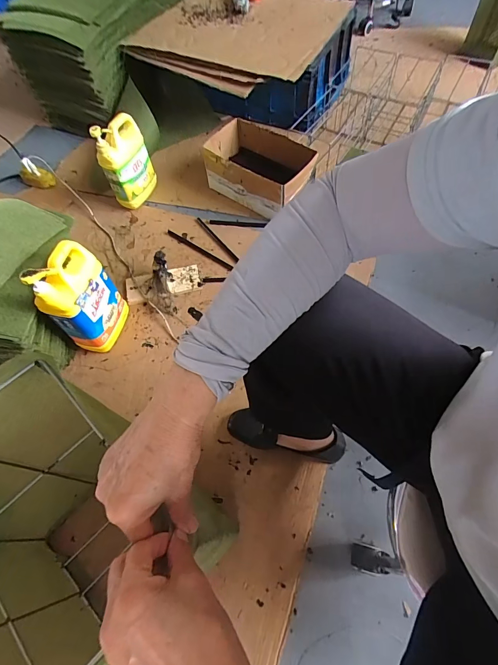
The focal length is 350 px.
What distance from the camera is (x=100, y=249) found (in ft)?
3.333

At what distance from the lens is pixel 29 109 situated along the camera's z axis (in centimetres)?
134.4

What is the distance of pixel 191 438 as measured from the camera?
0.882 feet

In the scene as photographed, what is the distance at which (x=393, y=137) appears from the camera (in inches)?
44.45

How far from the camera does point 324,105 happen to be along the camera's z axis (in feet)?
3.760

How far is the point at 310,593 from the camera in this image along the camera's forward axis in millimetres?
614

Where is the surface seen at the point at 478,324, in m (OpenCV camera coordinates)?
(0.554, -0.019, 0.851)

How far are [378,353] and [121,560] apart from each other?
0.294m

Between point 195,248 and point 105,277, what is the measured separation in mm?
291

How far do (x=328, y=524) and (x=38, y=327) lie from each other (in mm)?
699

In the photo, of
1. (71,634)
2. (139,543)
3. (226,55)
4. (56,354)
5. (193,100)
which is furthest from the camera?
(193,100)

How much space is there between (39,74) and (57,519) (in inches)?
50.45

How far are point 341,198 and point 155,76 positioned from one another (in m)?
1.065

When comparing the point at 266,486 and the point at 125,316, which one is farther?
the point at 125,316

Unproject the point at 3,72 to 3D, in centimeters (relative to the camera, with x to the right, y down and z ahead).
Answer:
(-102.6, -108.4, 148.9)

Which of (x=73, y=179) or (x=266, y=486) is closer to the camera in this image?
(x=266, y=486)

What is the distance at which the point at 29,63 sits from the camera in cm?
109.6

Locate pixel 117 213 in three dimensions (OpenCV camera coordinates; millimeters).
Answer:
(-399, -360, 1074)

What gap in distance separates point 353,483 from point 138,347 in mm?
568

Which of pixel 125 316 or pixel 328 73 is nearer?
pixel 125 316

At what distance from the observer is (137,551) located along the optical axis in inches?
10.23

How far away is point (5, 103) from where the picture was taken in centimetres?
138.6

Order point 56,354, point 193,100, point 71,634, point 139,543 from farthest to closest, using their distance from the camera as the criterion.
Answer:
point 193,100
point 56,354
point 71,634
point 139,543
